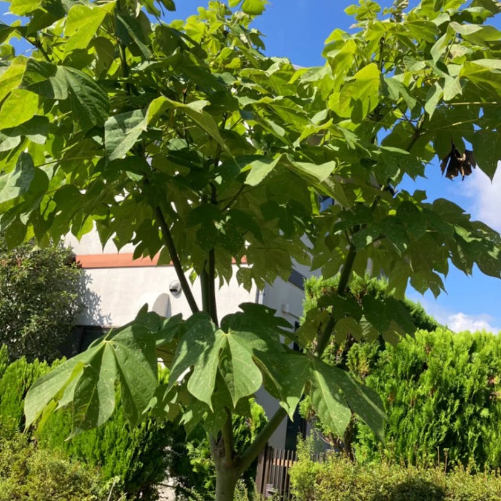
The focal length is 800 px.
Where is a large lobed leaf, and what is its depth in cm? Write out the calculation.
Location: (104, 374)
Opposite edges: (26, 424), (176, 326)
Size in the image = sqrt((176 - 26)^2 + (424 - 326)^2) = 179 px
True size ≈ 43.1 cm
Distance from the camera = focal length * true size / size in the image = 800 * 43.1 / 179 = 192.6 cm
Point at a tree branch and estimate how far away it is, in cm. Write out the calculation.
Location: (317, 354)
Opposite edges: (239, 474), (355, 247)
Size in the image = sqrt((355 - 239)^2 + (474 - 247)^2) = 255 px
True size ≈ 78.9 cm
Distance from the camera = focal length * true size / size in the image = 800 * 78.9 / 255 = 247.5 cm
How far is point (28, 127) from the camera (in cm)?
196.4
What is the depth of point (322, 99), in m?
2.35
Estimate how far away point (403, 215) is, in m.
2.27
